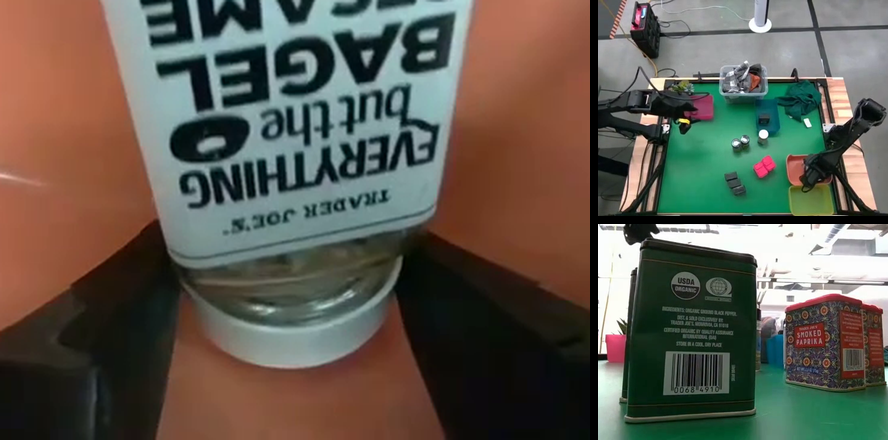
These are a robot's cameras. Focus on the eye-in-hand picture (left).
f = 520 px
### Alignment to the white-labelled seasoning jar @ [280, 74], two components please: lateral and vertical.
Approximately 0.2 inches to the left and 1.7 inches up.

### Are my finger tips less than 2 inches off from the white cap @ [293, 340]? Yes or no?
Yes.

